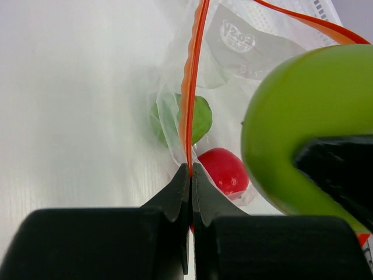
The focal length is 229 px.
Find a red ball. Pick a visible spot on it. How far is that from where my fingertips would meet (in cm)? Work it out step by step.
Where the fingertips would meet: pixel (190, 169), depth ≈ 14.9 cm
Red ball: pixel (224, 170), depth ≈ 29.1 cm
Forward = object depth − fingertip depth = 29.1 − 14.9 = 14.2 cm
Right of the fingertips ≈ 4.4 cm
Down from the fingertips ≈ 1.9 cm
Distance = √(forward² + right² + down²) = √(14.2² + 4.4² + 1.9²) = 15.0 cm
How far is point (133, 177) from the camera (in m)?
0.291
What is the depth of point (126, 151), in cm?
29.1
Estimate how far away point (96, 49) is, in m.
0.290
